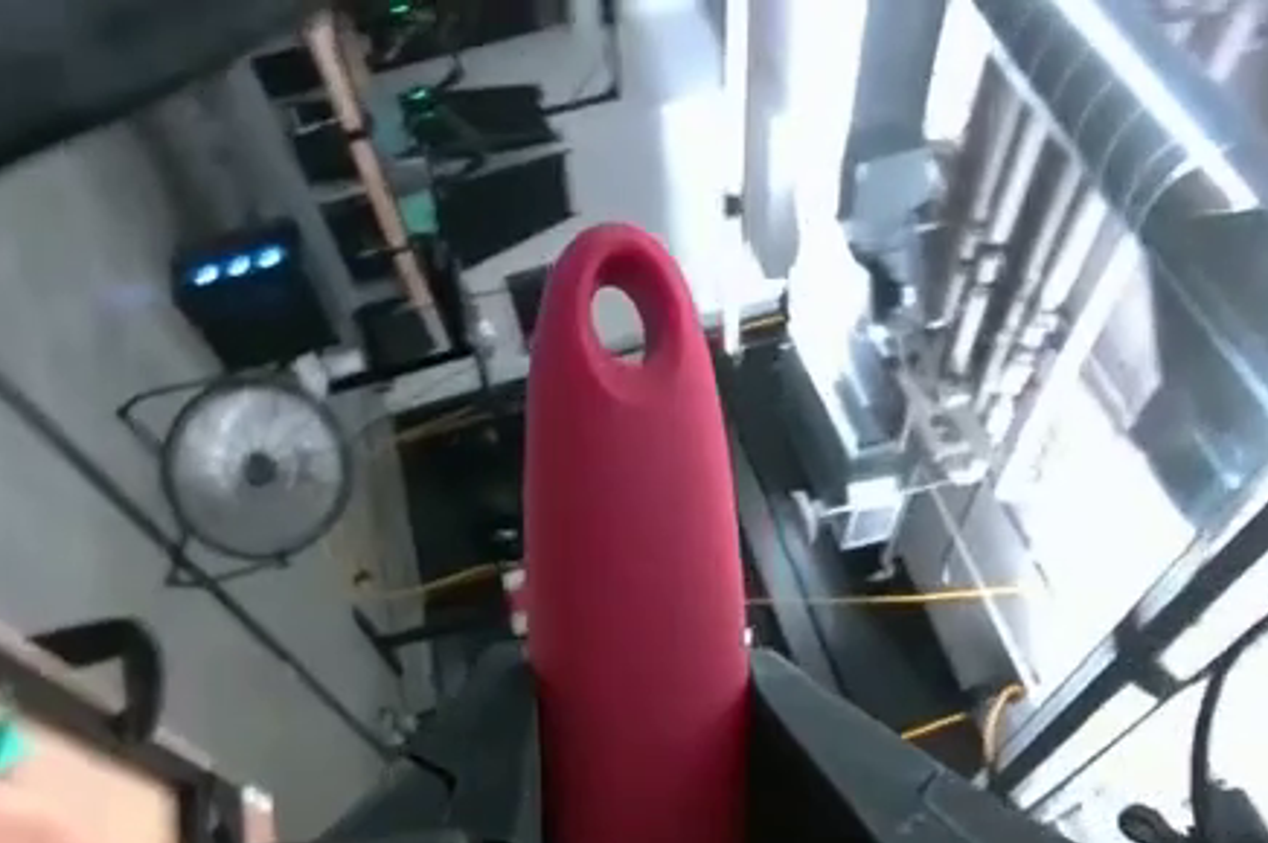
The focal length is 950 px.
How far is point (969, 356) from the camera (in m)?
3.769
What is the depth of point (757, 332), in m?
5.152
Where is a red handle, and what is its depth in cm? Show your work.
Location: (632, 585)
Endpoints: (527, 646), (745, 630)
Apparent span = √((745 − 527)² + (646 − 630)²) = 219 px
Actual span ≈ 2.3 cm
Distance = focal length × actual span / apparent span = 950 × 2.3 / 219 = 10.0 cm
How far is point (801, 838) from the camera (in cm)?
8.3
